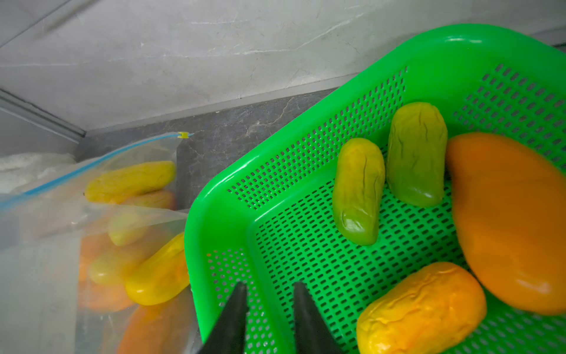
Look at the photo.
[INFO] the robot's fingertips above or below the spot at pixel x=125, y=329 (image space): above
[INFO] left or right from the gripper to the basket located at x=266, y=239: left
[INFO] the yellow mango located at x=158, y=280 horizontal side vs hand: left
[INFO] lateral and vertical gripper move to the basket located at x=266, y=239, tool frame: left 11 millimeters / down 117 millimeters
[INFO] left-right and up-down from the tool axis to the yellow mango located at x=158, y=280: left 142 millimeters / down 127 millimeters
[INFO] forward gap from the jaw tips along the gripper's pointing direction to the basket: 159 millimeters
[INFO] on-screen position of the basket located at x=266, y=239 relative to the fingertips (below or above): above
